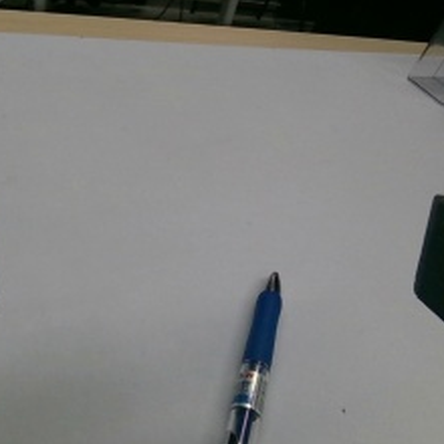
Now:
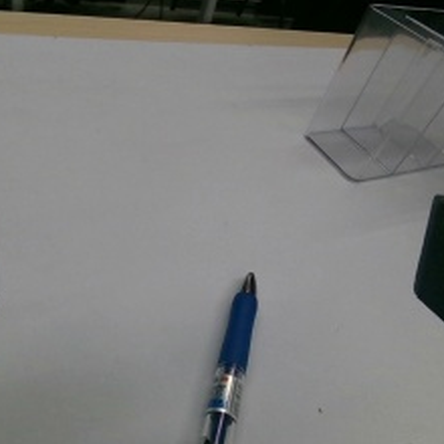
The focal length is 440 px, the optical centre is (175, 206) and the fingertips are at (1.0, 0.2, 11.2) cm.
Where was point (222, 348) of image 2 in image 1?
[246, 345]
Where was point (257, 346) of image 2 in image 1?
[282, 344]
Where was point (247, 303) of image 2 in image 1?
[271, 302]
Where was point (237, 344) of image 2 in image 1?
[261, 341]
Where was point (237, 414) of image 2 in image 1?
[262, 411]
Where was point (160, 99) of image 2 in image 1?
[184, 100]
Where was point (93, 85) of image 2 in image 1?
[119, 85]
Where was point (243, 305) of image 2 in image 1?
[267, 304]
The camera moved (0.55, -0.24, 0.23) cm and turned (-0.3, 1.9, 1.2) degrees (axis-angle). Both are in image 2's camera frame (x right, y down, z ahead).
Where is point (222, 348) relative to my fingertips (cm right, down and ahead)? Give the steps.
Same point in image 1: (246, 345)
Lens distortion: small
With the camera's turn undone = (246, 345) rotated by (0.3, -1.9, -1.2) degrees = (234, 340)
Parallax in x = 234 - 222 = 12 px
Pixels from centre = 234 - 175 = 59 px
Depth = (focal length * move right - pixels from centre * move ahead) / parallax = (440 * 0.55 - 59 * 0.23) / 12 = (242 - 13.57) / 12 = 228.43 / 12 = 19.0 cm
Right of the camera = (x - centre x) * depth / focal length = (222 - 175) * 19.0 / 440 = 2.0 cm
Down from the camera = (y - centre y) * depth / focal length = (348 - 206) * 19.0 / 440 = 6.1 cm
Offset = (right, down, depth) - fingertips = (2.0, 6.1, 19.0) - (1.0, 0.2, 11.2) = (1.0, 5.9, 7.8) cm
Between the fingers? no
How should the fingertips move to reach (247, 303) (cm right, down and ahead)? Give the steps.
Same point in image 1: (271, 302)
Lens distortion: small
With the camera's turn undone = (271, 302) rotated by (0.3, -1.9, -1.2) degrees = (258, 297)
Parallax in x = 258 - 247 = 11 px
Pixels from centre = 258 - 175 = 83 px
Depth = (focal length * move right - pixels from centre * move ahead) / parallax = (440 * 0.55 - 83 * 0.23) / 11 = (242 - 19.09) / 11 = 222.91 / 11 = 20.3 cm
Right of the camera = (x - centre x) * depth / focal length = (247 - 175) * 20.3 / 440 = 3.3 cm
Down from the camera = (y - centre y) * depth / focal length = (303 - 206) * 20.3 / 440 = 4.5 cm
Offset = (right, down, depth) - fingertips = (3.3, 4.5, 20.3) - (1.0, 0.2, 11.2) = (2.3, 4.3, 9.1) cm
Between the fingers? no
